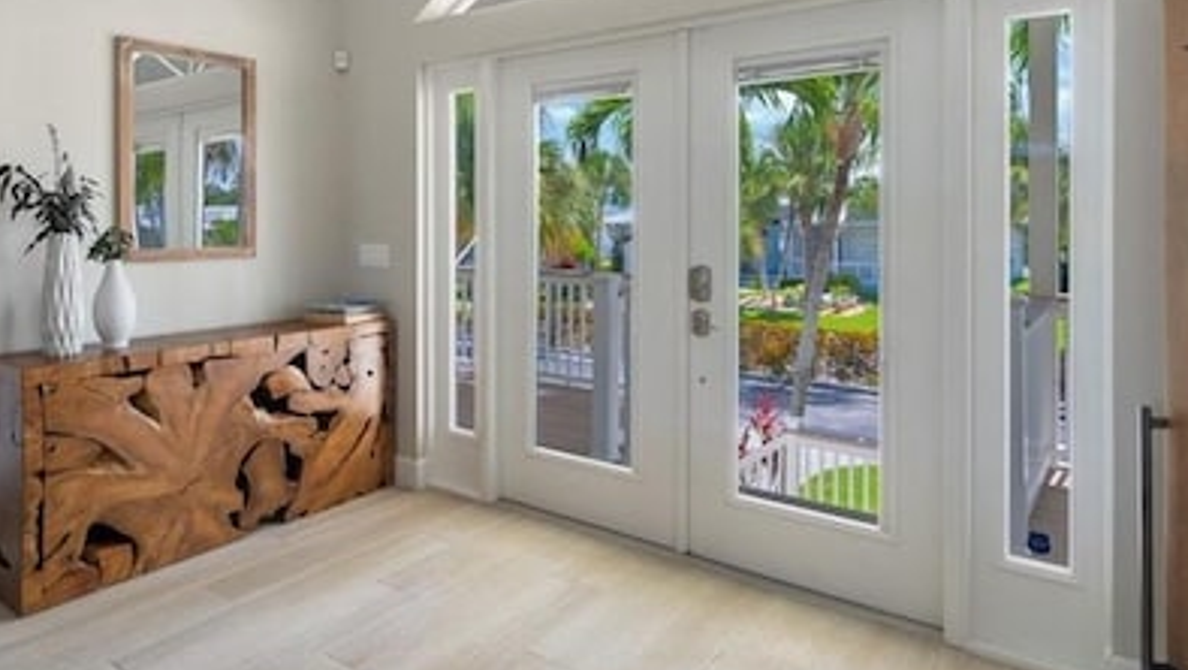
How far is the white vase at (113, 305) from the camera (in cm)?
299.0
